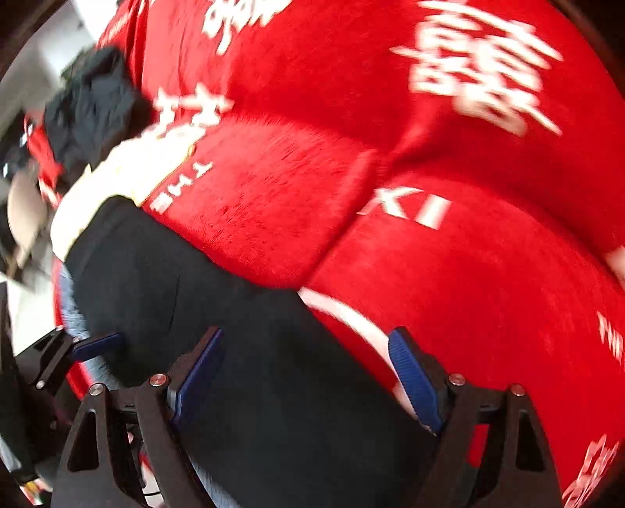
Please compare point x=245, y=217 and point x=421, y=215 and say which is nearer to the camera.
point x=421, y=215
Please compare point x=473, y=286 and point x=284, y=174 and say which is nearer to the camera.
point x=473, y=286
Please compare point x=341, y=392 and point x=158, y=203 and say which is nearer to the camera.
point x=341, y=392
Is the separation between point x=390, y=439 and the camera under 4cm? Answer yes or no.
no
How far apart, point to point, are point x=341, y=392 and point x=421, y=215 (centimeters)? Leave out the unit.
14.9
